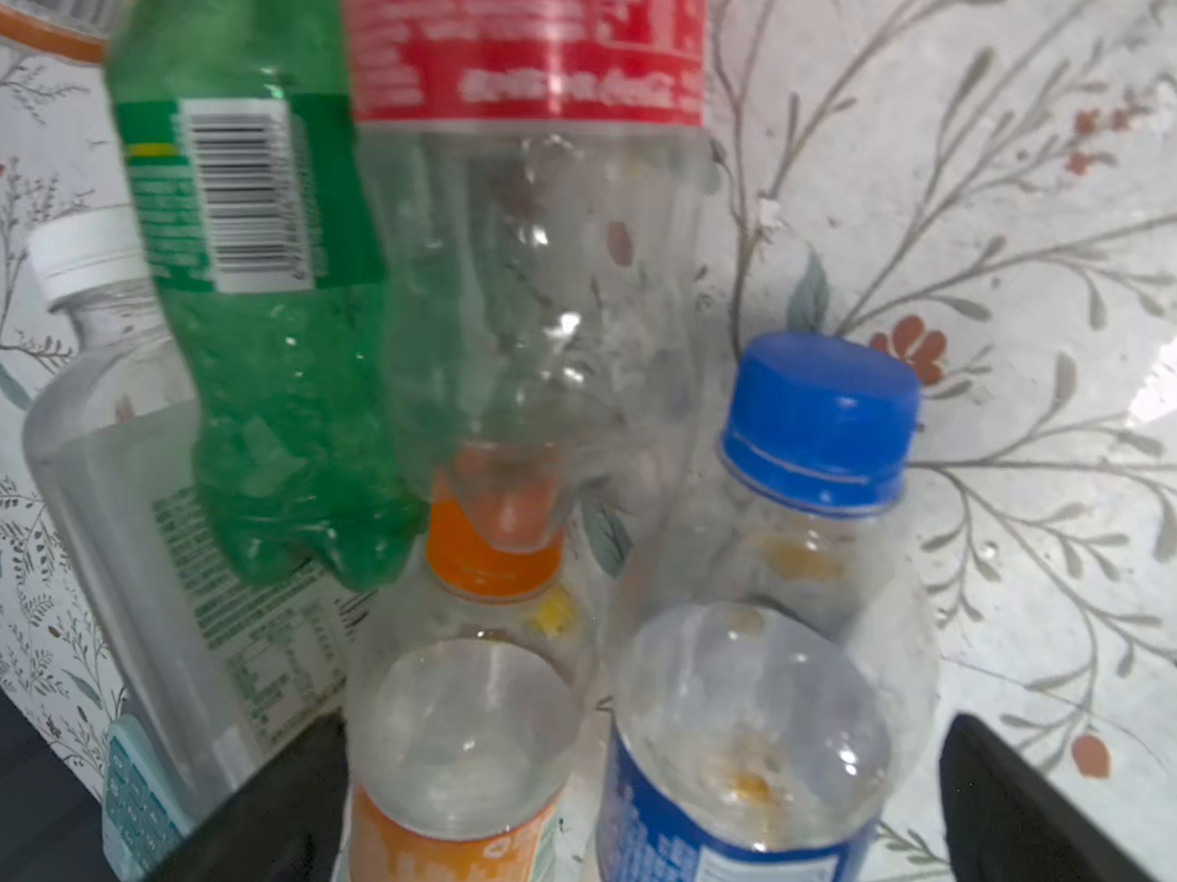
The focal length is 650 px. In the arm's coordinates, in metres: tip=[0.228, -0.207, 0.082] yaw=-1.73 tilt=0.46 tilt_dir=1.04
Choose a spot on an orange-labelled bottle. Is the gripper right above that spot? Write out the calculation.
Orange-labelled bottle: pixel (456, 796)
Going straight down, the gripper lands at: (678, 676)
Gap right in the picture: about -0.051 m
Gap up in the picture: about -0.048 m
Picture right, in the arm's axes = (cos(yaw), sin(yaw)) = (cos(-1.73), sin(-1.73)) = (-0.159, -0.987)
Picture up, in the arm's axes = (-sin(yaw), cos(yaw)) = (0.987, -0.159)
Move = gap right * picture right + gap up * picture up = -0.051 * (-0.159, -0.987) + (-0.048) * (0.987, -0.159) = (-0.039, 0.058) m
New position = tip + move = (0.228, -0.207) + (-0.039, 0.058) = (0.189, -0.149) m
Length of the move = sqrt((-0.039)^2 + 0.058^2) = 0.070 m
Lined up (within 0.02 m)? 0.070 >= 0.02, so no
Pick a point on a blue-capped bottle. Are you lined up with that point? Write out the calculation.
Blue-capped bottle: pixel (764, 808)
Going straight down, the gripper lands at: (678, 676)
Gap right in the picture: about 0.017 m
Gap up in the picture: about -0.018 m
Picture right, in the arm's axes = (cos(yaw), sin(yaw)) = (cos(-1.73), sin(-1.73)) = (-0.159, -0.987)
Picture up, in the arm's axes = (-sin(yaw), cos(yaw)) = (0.987, -0.159)
Move = gap right * picture right + gap up * picture up = 0.017 * (-0.159, -0.987) + (-0.018) * (0.987, -0.159) = (-0.020, -0.014) m
New position = tip + move = (0.228, -0.207) + (-0.020, -0.014) = (0.208, -0.221) m
Length of the move = sqrt((-0.020)^2 + (-0.014)^2) = 0.024 m
Lined up (within 0.02 m)? 0.024 >= 0.02, so no
